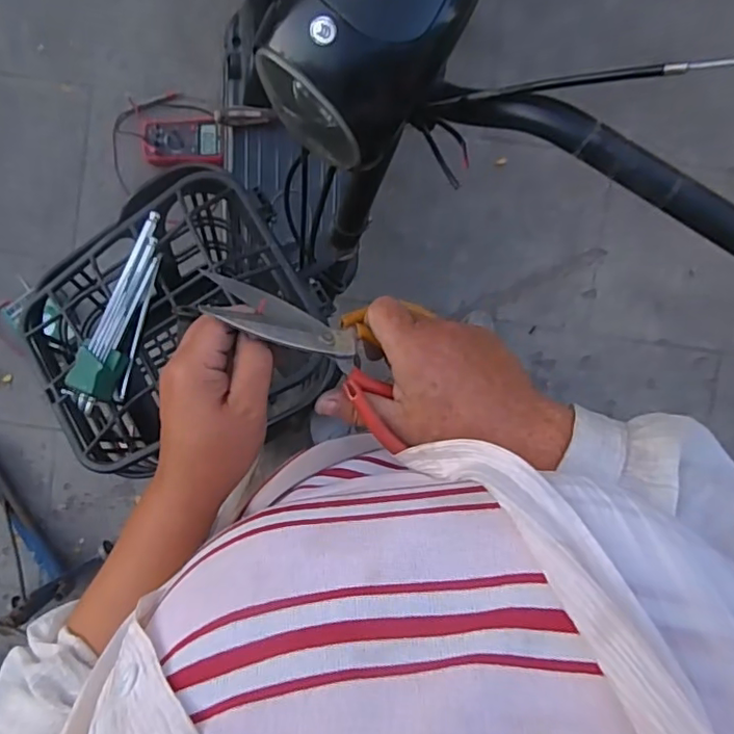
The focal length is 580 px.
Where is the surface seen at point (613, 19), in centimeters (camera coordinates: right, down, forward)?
(55.4, -79.0, 146.3)

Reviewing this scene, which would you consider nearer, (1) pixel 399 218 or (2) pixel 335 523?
(2) pixel 335 523

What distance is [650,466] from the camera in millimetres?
330

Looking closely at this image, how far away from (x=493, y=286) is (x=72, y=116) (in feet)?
3.50

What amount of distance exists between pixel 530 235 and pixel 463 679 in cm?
135.3

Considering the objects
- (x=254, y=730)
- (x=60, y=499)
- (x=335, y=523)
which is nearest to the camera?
(x=254, y=730)

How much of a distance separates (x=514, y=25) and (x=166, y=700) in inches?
61.98

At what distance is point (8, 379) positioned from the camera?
1.28 m

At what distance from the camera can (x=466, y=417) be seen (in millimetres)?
349

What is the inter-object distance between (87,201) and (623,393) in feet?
4.37

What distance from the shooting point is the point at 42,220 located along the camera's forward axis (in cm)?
131.6

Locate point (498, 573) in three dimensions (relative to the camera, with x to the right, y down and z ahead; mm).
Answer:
(49, 79, 222)

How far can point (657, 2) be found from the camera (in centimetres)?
147.2

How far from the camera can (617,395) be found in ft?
4.69

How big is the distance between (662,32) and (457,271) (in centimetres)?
70.4

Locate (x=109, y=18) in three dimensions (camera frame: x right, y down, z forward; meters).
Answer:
(-0.613, -0.821, 1.369)

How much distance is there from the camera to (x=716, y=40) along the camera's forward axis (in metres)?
1.47

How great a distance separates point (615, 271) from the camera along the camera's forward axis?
142.8 centimetres

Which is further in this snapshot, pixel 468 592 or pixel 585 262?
pixel 585 262

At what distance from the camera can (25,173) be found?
1.32 m

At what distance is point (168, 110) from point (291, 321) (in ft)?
3.83

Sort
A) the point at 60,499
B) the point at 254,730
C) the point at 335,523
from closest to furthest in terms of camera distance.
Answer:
the point at 254,730, the point at 335,523, the point at 60,499

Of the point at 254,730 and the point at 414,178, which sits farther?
the point at 414,178
